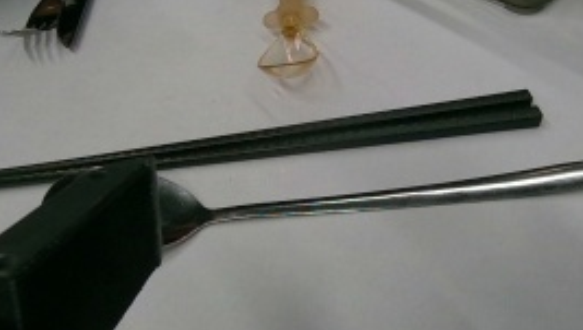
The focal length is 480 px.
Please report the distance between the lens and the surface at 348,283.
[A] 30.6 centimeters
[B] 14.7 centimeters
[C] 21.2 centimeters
[B] 14.7 centimeters

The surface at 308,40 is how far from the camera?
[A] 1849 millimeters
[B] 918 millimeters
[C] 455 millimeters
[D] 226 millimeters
[D] 226 millimeters

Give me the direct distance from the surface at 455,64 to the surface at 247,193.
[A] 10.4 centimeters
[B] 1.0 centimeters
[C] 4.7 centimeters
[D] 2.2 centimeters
[A] 10.4 centimeters

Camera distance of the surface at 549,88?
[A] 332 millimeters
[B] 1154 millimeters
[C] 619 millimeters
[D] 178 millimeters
[D] 178 millimeters

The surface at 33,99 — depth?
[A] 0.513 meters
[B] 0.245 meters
[B] 0.245 meters

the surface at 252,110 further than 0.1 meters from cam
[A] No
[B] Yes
[B] Yes

